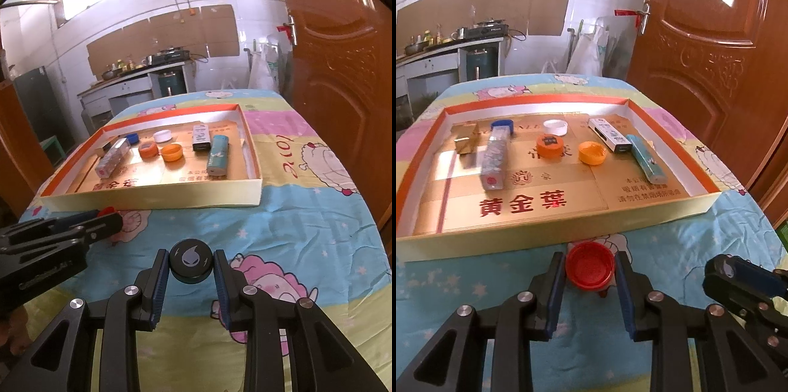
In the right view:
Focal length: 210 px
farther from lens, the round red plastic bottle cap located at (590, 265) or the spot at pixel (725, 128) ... the spot at pixel (725, 128)
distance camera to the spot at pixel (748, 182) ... 47 centimeters
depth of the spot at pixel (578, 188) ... 19 centimeters
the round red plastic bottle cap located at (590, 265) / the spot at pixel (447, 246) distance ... 10 centimeters
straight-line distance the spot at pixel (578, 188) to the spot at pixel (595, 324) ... 12 centimeters
